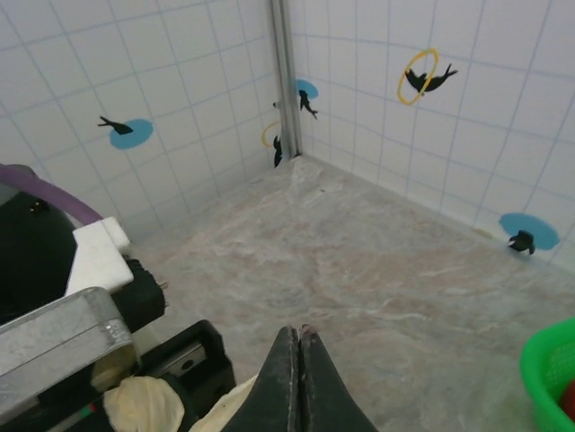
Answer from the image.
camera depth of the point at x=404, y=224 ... 66.8 centimeters
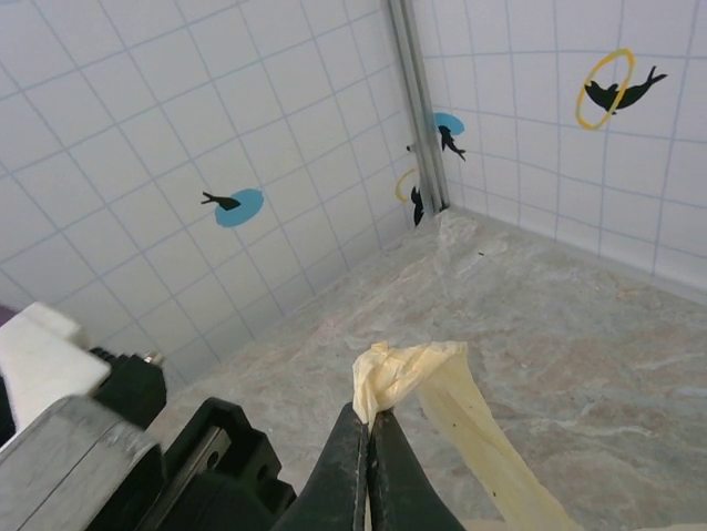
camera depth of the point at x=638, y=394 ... 46.4 centimeters
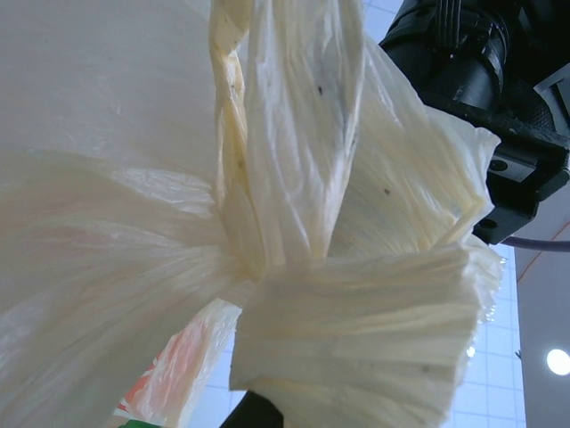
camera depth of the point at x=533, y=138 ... 11.0 centimeters
